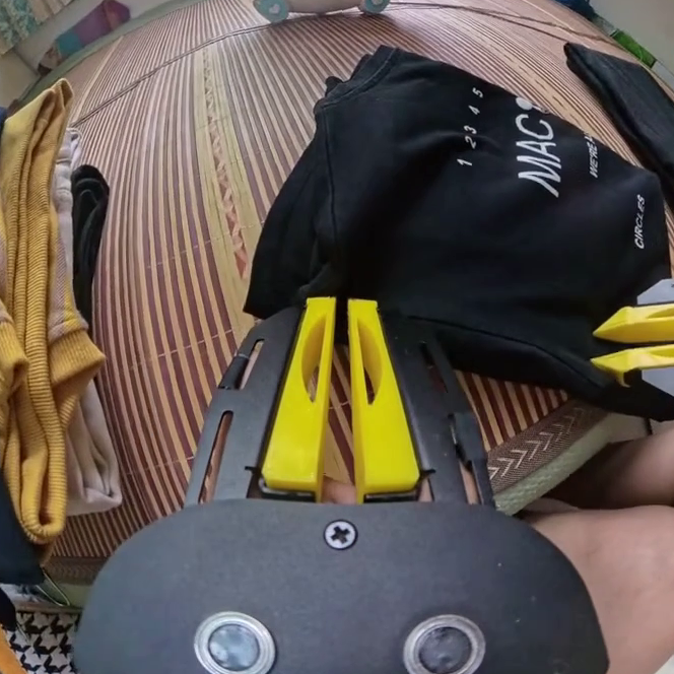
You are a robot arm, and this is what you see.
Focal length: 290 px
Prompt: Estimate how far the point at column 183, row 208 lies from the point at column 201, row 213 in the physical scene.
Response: 2.2 cm.

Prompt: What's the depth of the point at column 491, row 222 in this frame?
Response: 19.0 cm.

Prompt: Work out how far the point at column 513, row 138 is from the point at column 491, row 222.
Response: 11.7 cm.

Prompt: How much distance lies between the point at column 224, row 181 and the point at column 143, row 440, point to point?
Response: 22.2 cm.

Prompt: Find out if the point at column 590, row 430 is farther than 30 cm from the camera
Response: Nope.

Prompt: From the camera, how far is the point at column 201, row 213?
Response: 21.2 cm.

